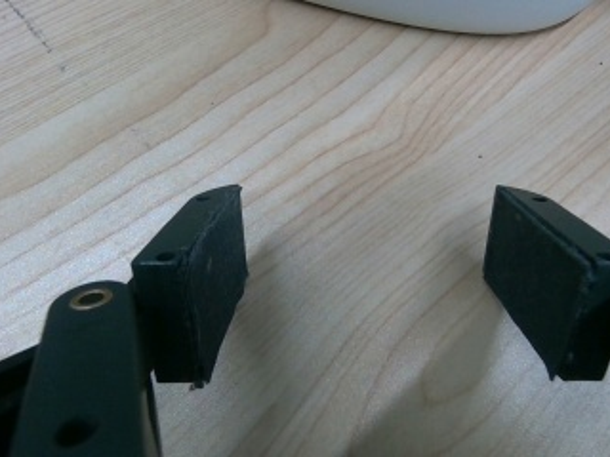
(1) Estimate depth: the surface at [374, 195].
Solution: Its depth is about 114 mm.
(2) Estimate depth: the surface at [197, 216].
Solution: Its depth is about 82 mm.
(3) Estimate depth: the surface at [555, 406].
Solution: Its depth is about 87 mm.
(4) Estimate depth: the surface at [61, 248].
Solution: Its depth is about 112 mm.
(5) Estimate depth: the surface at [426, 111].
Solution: Its depth is about 125 mm.
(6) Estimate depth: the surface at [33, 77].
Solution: Its depth is about 138 mm.
